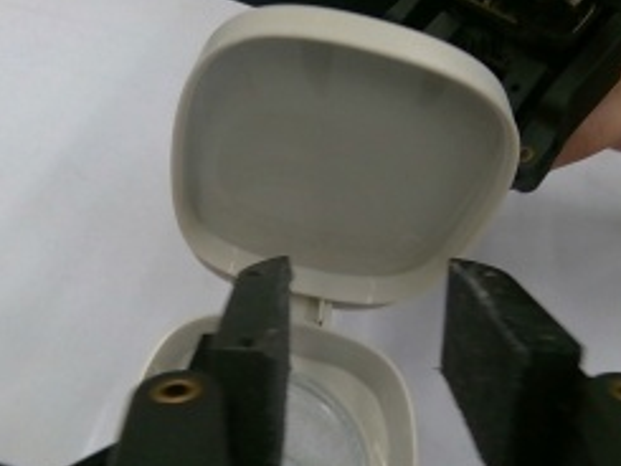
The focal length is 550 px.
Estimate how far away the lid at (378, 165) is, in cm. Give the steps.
Real span ≈ 7.3 cm
Edge pixels: (175, 119), (506, 194)
Span in the image = √((506 − 175)² + (194 − 119)²) = 339 px
Distance from the camera = focal length × real span / span in the image = 550 × 7.3 / 339 = 11.8 cm
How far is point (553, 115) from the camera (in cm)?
16.7
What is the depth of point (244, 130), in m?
0.121
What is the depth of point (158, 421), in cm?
6.8
